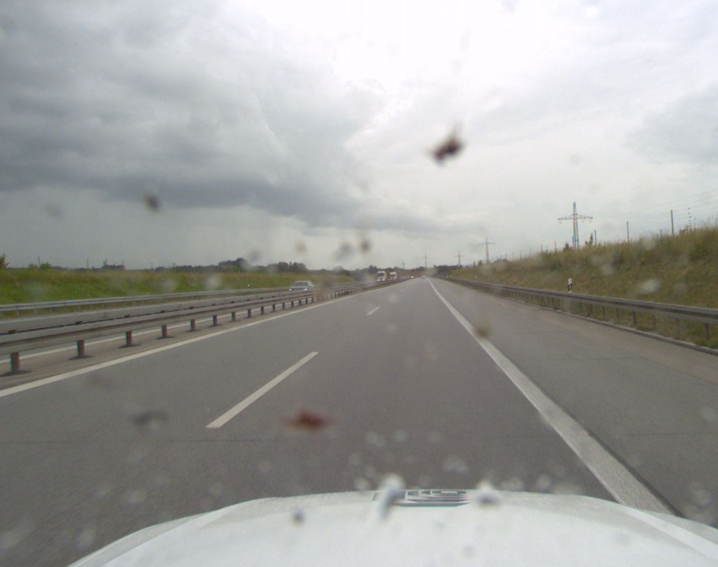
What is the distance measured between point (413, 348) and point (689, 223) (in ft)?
48.5

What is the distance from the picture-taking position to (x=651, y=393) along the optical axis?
6880 mm

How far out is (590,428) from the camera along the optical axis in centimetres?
550

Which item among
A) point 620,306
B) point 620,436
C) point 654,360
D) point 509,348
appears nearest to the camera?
point 620,436

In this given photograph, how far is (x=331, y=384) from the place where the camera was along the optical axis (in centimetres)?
833

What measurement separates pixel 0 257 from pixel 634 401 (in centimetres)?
5087

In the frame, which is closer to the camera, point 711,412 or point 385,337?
point 711,412

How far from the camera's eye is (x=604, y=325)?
16.1 meters

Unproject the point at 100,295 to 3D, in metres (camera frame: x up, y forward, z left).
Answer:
(-0.81, 42.78, 18.00)

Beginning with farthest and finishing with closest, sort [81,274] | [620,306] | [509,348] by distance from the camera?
[81,274]
[620,306]
[509,348]

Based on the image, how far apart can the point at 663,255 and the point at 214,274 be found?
57.7m

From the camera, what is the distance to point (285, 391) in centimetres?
795

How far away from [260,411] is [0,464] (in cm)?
245

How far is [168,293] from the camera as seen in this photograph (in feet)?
173

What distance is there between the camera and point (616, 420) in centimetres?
571

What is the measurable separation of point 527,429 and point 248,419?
9.60 ft

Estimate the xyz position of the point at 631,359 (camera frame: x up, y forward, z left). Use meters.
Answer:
(-1.32, 9.72, -4.82)

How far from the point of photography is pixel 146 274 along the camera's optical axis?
54.1 metres

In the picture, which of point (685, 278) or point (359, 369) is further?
point (685, 278)

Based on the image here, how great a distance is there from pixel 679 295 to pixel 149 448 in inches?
608

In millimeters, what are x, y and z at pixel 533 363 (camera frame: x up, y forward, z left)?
(-1352, 9666, -3037)

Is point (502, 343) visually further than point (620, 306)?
No

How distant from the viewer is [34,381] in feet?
31.2
